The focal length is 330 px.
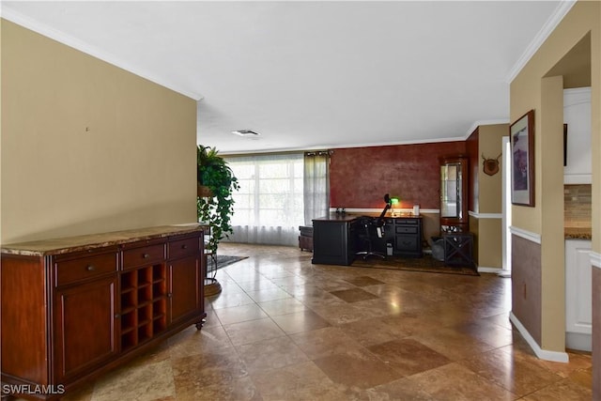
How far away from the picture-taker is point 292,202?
8164 mm

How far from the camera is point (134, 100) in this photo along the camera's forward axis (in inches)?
118

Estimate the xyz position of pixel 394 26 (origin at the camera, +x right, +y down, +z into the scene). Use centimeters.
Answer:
(67, -123, 232)

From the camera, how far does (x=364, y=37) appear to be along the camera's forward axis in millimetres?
2465

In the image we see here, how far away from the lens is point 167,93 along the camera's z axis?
11.1 feet

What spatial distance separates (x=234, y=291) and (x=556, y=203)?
3549mm

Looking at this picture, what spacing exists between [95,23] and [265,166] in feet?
20.3

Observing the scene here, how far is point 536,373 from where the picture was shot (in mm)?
2299

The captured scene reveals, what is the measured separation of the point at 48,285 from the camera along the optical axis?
70.9 inches

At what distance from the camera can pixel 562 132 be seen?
2477mm

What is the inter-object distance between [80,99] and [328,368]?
2.75 metres

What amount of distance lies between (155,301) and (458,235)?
4.88 meters

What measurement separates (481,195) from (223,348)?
4.56m

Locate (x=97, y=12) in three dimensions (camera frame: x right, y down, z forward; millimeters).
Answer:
(-1321, -1220, 2127)

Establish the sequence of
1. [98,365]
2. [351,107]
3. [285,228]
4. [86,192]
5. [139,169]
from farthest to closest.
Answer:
[285,228] > [351,107] > [139,169] > [86,192] > [98,365]

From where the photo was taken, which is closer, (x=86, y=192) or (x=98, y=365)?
(x=98, y=365)

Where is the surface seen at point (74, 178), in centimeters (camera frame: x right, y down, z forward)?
(-170, -16, 246)

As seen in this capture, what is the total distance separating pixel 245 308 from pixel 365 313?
1.32 meters

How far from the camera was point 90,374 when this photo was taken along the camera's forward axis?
2.02 m

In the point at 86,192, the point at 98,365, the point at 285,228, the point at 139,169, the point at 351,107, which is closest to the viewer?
the point at 98,365

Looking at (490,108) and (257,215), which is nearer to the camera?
(490,108)

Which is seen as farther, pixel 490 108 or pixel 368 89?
pixel 490 108

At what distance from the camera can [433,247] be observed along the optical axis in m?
6.26
